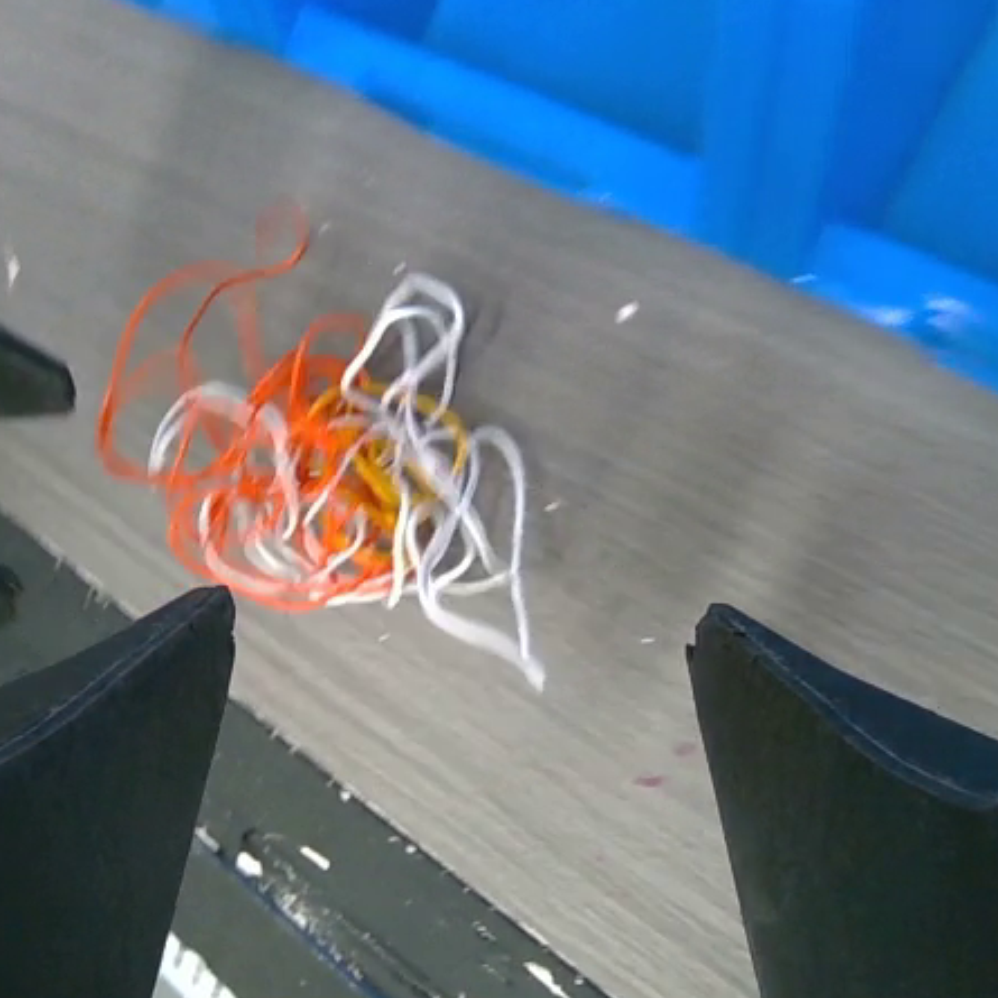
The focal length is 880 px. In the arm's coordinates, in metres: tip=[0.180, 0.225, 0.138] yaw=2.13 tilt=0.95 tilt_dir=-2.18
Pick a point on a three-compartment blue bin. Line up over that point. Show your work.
Three-compartment blue bin: at (947, 151)
Going straight down, the gripper lands at: (662, 562)
Offset right in the picture ≈ 0.072 m
Offset up in the picture ≈ 0.106 m
Picture right, in the arm's axes = (cos(yaw), sin(yaw)) = (cos(2.13), sin(2.13)) = (-0.531, 0.848)
Picture up, in the arm's axes = (-sin(yaw), cos(yaw)) = (-0.848, -0.531)
Move = offset right × picture right + offset up × picture up = 0.072 × (-0.531, 0.848) + 0.106 × (-0.848, -0.531) = (-0.128, 0.005) m
Goal = tip + move = (0.180, 0.225) + (-0.128, 0.005) = (0.052, 0.230) m
Length of the move = √((-0.128)² + 0.005²) = 0.128 m
Lined up before moving (within 0.02 m)? 0.128 ≥ 0.02, so no
